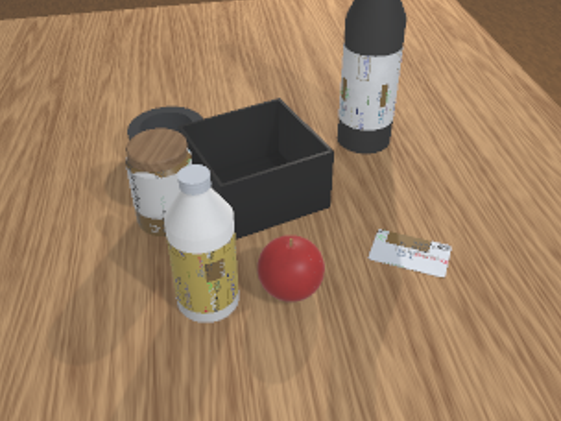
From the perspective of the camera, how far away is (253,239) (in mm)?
741

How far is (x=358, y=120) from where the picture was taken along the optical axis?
0.840 m

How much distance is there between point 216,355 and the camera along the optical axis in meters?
0.613

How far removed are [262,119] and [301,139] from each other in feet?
0.228

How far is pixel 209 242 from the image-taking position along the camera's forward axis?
571 mm

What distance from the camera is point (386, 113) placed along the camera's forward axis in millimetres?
838

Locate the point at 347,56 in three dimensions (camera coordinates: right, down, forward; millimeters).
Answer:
(87, -200, 796)

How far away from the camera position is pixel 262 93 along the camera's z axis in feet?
3.293

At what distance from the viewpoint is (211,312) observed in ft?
2.083

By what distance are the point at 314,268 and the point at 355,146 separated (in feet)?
0.945

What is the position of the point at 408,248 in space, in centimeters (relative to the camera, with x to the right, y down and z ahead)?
(14.9, 4.4, 72.9)

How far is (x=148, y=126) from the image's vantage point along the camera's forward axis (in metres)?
0.869

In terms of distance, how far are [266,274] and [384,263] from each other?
154 mm
